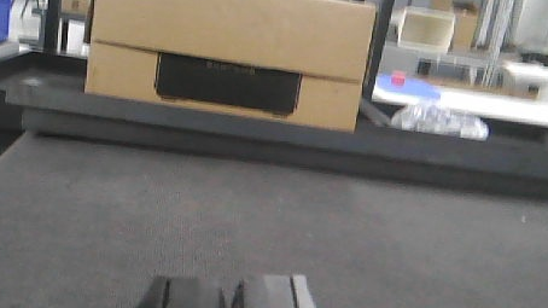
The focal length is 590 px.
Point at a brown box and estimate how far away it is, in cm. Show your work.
Pixel: (260, 52)
Edge pixels: (93, 26), (365, 69)
Size in the image = √((365 - 93)² + (69 - 26)²) = 275 px
True size ≈ 46.1 cm
Distance = focal length · true size / size in the image = 590 · 46.1 / 275 = 98.9 cm
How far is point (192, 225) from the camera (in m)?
0.725
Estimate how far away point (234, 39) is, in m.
0.989
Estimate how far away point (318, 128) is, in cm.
99.9
